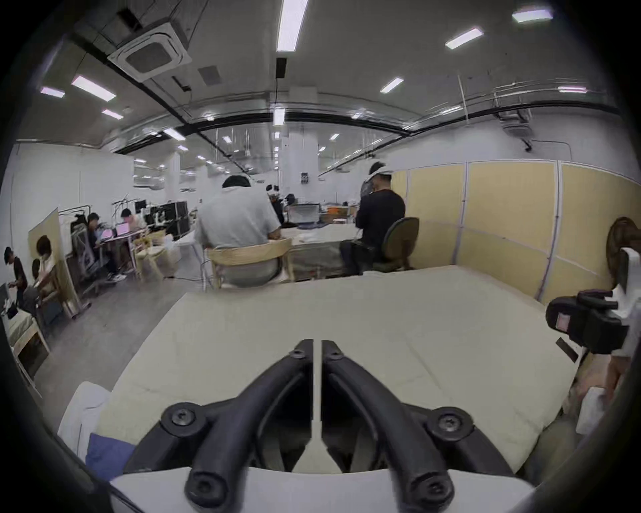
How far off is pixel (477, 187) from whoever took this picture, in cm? 130.5 cm
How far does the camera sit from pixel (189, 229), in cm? 596.2 cm
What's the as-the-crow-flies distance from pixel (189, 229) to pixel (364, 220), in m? 6.886 m
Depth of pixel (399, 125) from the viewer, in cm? 615.2 cm
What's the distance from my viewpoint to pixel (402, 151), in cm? 767.9 cm
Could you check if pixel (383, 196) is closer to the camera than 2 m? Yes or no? yes
